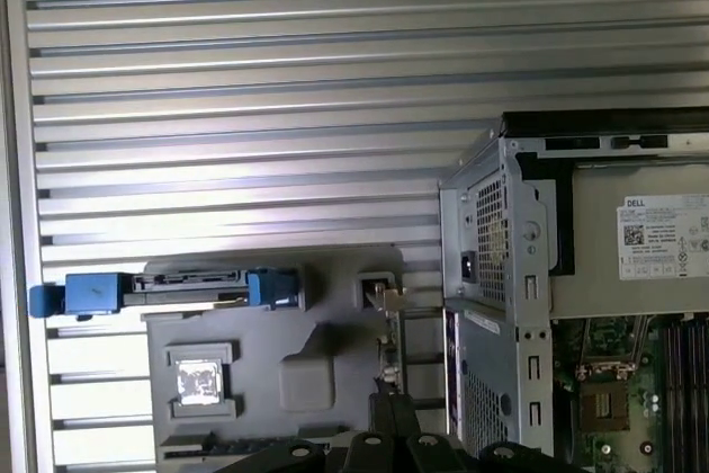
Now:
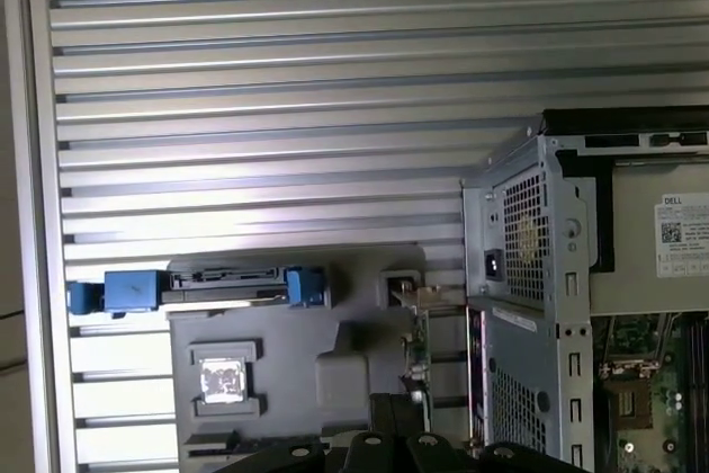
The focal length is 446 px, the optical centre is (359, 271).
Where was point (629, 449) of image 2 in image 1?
[606, 451]
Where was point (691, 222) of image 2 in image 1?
[654, 224]
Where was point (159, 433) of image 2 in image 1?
[136, 434]
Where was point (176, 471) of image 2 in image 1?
[153, 472]
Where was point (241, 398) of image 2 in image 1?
[217, 399]
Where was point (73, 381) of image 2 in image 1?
[51, 382]
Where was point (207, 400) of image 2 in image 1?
[184, 401]
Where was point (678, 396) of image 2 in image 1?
[654, 398]
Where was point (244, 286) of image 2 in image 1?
[207, 289]
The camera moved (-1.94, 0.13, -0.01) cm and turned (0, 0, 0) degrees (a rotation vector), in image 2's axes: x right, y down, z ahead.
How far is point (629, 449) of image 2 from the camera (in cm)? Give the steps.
Same point in image 1: (606, 451)
Lens distortion: small
With the camera's turn undone = (606, 451) rotated by (0, 0, 0) degrees = (606, 451)
Disparity in x = 606 - 629 = -23 px
Pixels from centre = 606 - 359 = 247 px
Depth = (focal length * move right - pixels from centre * move ahead) / disparity = (446 * (-1.94) - 247 * (-0.01)) / (-23) = (-865.24 - (-2.47)) / (-23) = -862.77 / (-23) = 37.5 cm
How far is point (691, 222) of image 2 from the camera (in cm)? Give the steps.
Same point in image 1: (654, 224)
Lens distortion: small
With the camera's turn undone = (654, 224) rotated by (0, 0, 0) degrees = (654, 224)
Disparity in x = 654 - 691 = -37 px
Pixels from centre = 654 - 359 = 295 px
Depth = (focal length * move right - pixels from centre * move ahead) / disparity = (446 * (-1.94) - 295 * (-0.01)) / (-37) = (-865.24 - (-2.95)) / (-37) = -862.29 / (-37) = 23.3 cm
